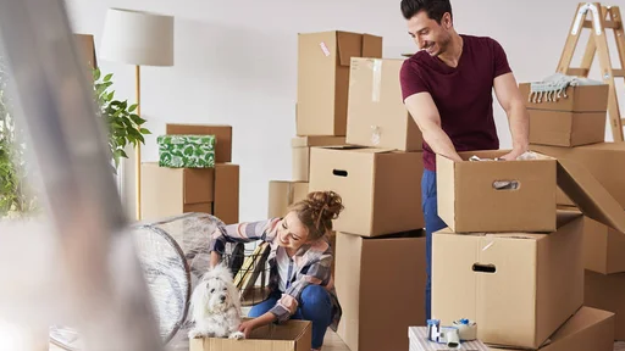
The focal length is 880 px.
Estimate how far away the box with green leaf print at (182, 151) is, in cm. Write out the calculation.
Edges: (158, 150), (215, 150)
Real size ≈ 26.5 cm
Size in the image = 215 − 158 = 57 px
Distance from the camera = focal length × real size ÷ size in the image = 880 × 26.5 ÷ 57 = 409.1 cm
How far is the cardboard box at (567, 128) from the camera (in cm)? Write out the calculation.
Edges: (529, 127), (605, 130)
Real size ≈ 30.7 cm
Size in the image = √((605 − 529)² + (130 − 127)²) = 76 px
Distance from the camera = focal length × real size ÷ size in the image = 880 × 30.7 ÷ 76 = 355.5 cm
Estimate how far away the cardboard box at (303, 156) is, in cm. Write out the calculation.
Edges: (291, 143), (345, 143)
Real size ≈ 26.9 cm
Size in the image = 345 − 291 = 54 px
Distance from the camera = focal length × real size ÷ size in the image = 880 × 26.9 ÷ 54 = 438.4 cm
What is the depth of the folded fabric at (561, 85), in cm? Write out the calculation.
Edges: (529, 102), (600, 80)
Real size ≈ 29.5 cm
Size in the image = √((600 − 529)² + (102 − 80)²) = 74 px
Distance from the camera = focal length × real size ÷ size in the image = 880 × 29.5 ÷ 74 = 350.8 cm
